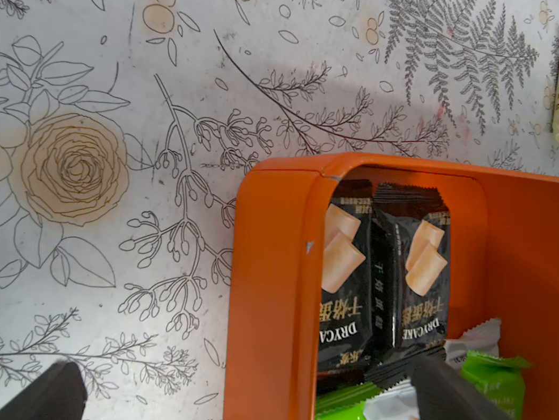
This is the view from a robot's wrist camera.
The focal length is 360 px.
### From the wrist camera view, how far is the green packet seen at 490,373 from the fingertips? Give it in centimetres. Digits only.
18.5

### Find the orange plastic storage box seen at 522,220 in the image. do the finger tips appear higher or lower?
lower

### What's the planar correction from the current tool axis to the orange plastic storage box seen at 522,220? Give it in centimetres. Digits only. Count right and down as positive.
[17.6, 3.6]

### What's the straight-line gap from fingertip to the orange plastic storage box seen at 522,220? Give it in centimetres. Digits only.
21.7

